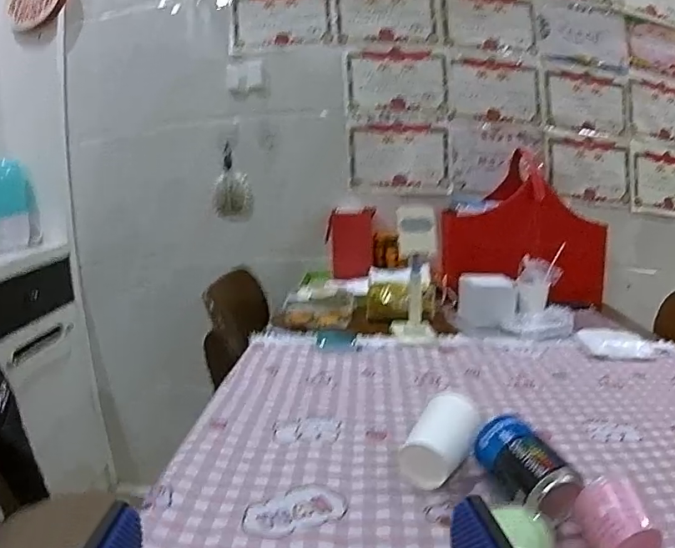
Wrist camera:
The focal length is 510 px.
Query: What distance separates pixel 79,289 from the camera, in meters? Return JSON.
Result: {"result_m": 1.470}
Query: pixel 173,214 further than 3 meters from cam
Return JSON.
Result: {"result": false}
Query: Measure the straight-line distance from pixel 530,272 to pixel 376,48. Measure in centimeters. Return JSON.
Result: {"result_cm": 73.3}
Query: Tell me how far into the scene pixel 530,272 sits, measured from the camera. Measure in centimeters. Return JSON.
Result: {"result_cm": 101.1}
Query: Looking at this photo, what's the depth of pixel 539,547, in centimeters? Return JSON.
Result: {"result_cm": 30.8}
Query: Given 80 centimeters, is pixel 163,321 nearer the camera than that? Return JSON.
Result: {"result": false}
